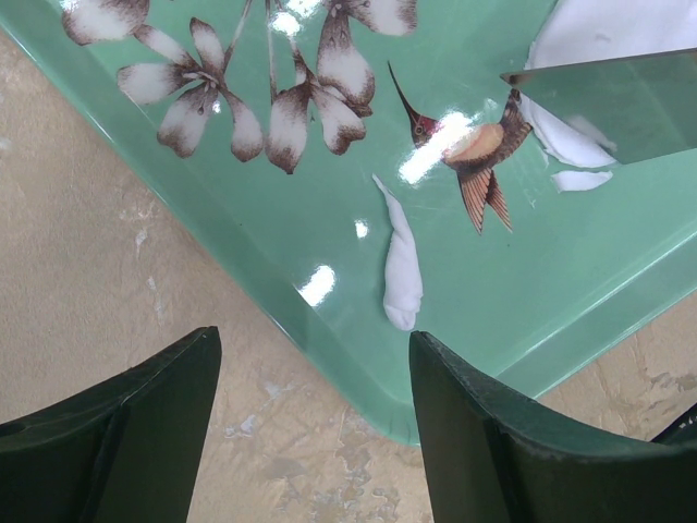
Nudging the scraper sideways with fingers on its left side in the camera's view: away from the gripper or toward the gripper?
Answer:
away from the gripper
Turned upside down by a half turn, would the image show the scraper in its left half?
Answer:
yes
